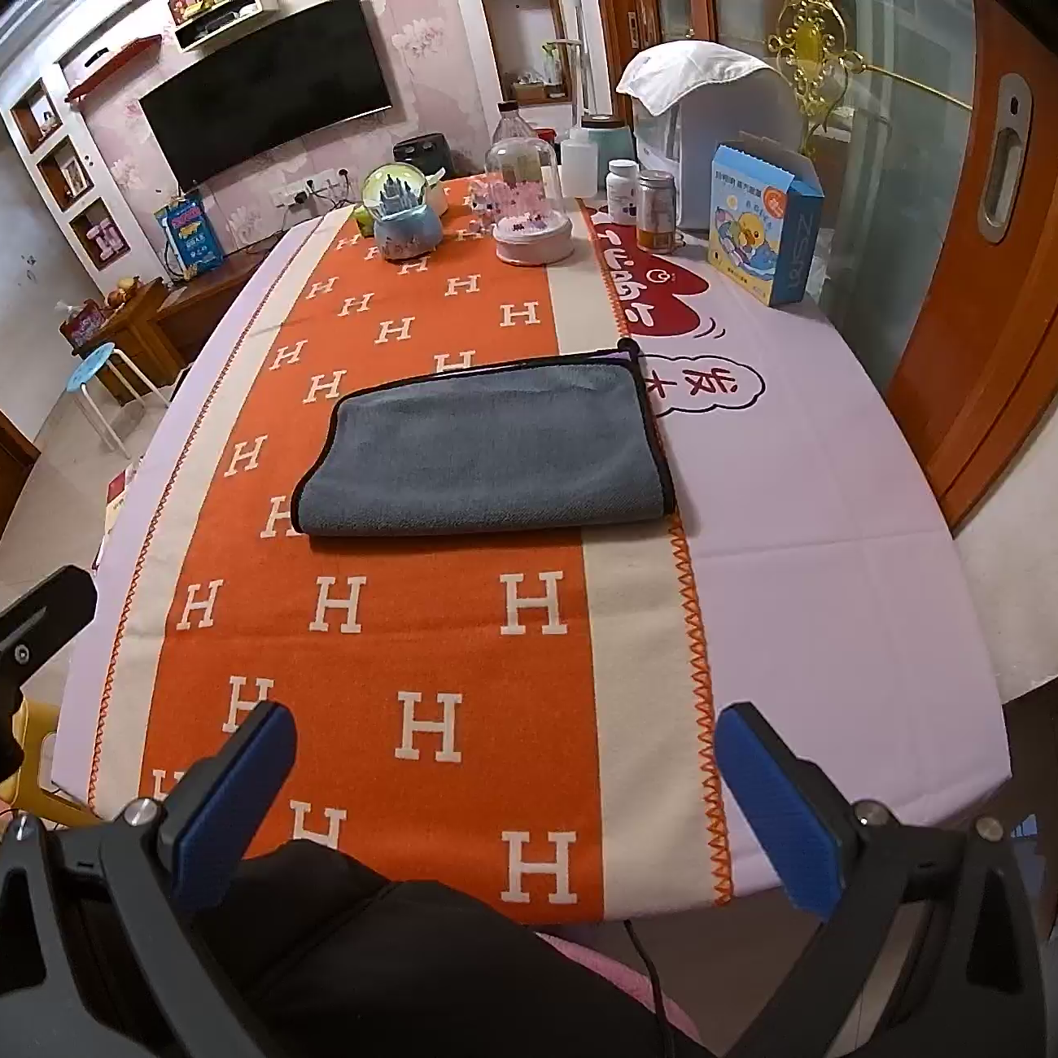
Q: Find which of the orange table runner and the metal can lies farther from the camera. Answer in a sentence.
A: It would be the metal can.
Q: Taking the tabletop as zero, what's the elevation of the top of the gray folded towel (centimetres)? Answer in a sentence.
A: It reaches 3.3 cm.
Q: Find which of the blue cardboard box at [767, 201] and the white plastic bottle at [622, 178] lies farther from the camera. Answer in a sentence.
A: It would be the white plastic bottle.
